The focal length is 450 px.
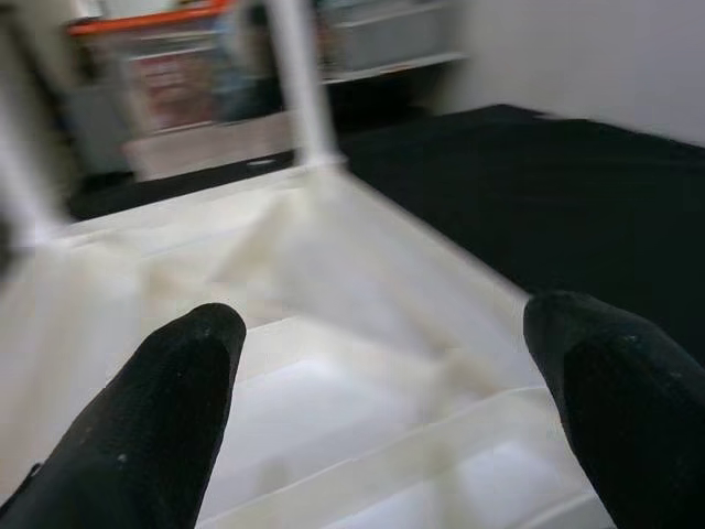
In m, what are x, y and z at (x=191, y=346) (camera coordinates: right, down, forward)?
(-0.028, 0.013, 0.077)

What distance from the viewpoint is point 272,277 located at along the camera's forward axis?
0.351 meters

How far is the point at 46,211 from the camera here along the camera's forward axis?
457 mm

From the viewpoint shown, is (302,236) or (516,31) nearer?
(302,236)

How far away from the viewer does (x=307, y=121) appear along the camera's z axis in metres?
0.524

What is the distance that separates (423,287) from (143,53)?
3.394 feet

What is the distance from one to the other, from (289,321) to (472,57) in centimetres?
80.2

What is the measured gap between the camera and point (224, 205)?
489 millimetres

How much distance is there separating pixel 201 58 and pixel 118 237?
75.5 centimetres

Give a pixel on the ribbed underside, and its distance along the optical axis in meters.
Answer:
(364,375), 0.254 meters

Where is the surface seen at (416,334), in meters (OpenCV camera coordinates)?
(0.035, 0.039, 0.262)

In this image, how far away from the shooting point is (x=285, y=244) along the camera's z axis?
39.8cm

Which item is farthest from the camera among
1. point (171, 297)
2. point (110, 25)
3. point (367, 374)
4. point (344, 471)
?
point (110, 25)

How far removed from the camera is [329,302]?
1.006ft

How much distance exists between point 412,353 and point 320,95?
1.193 feet

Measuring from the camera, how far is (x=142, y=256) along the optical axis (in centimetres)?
41.6

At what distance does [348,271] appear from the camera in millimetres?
341

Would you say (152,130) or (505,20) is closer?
(505,20)
